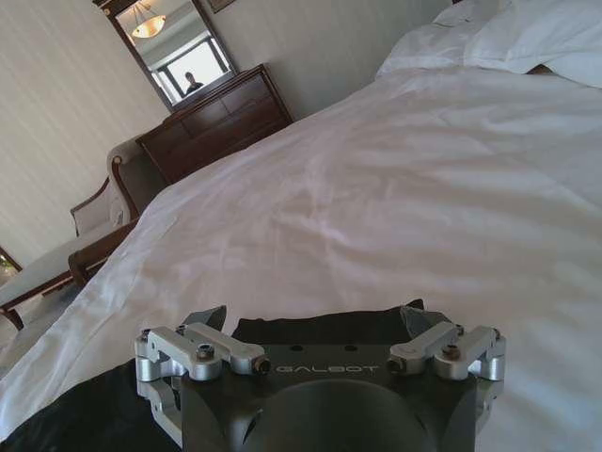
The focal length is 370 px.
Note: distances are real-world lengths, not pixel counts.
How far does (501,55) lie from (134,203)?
8.997 feet

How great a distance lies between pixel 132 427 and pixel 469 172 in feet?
1.56

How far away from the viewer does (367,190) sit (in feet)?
1.81

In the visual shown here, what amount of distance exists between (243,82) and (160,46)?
87.6cm

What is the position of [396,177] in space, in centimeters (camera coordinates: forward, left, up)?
(54.2, -14.7, 7.6)

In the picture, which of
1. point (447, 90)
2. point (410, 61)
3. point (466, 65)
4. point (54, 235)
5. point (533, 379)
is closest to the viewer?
point (533, 379)

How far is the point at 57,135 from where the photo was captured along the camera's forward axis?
131.12 inches

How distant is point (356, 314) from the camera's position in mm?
360

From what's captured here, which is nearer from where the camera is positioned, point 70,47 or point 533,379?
point 533,379

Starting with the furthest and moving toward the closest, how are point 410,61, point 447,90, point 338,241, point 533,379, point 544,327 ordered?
point 410,61 → point 447,90 → point 338,241 → point 544,327 → point 533,379

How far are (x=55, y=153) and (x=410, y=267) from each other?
3905mm

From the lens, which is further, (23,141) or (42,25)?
(23,141)

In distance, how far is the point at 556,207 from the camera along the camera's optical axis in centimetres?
34.3

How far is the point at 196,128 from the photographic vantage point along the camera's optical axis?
2.87 m

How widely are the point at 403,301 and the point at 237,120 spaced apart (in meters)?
2.73

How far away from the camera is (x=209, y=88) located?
316.3 cm

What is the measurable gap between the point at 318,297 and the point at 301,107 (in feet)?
10.16

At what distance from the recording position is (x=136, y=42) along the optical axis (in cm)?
299.9

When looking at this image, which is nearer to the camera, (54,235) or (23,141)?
(23,141)

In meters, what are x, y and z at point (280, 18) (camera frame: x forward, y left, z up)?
(2.989, 0.128, 1.725)

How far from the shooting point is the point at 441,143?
1.840 feet

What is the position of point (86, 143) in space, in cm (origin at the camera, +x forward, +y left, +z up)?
(336.9, 193.8, 79.1)

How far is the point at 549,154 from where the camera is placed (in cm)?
40.6
